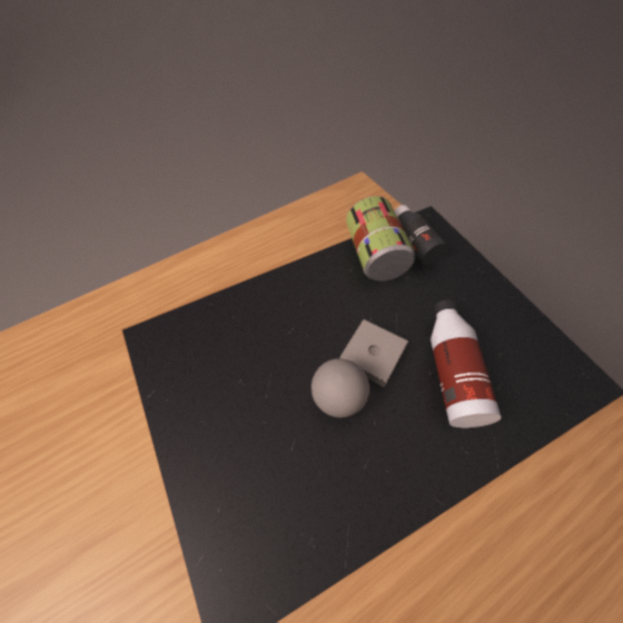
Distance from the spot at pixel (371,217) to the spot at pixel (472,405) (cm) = 28.4
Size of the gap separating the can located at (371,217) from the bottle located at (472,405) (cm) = 7.3
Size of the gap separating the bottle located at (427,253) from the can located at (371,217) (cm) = 0.8
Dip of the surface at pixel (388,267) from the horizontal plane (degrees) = 90
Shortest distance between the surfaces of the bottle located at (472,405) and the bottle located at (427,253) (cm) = 8.9
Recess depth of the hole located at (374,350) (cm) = 0.7
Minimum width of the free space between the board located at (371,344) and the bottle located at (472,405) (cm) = 2.9
